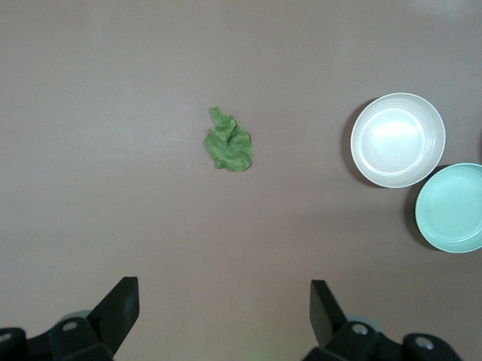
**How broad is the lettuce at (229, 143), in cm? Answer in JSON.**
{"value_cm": 9.9}

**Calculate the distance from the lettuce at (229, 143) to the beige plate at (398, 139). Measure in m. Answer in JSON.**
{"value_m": 0.360}

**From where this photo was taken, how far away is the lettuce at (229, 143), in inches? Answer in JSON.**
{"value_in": 24.8}

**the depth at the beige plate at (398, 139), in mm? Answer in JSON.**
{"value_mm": 619}

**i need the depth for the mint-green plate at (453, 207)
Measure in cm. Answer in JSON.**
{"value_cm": 64.2}

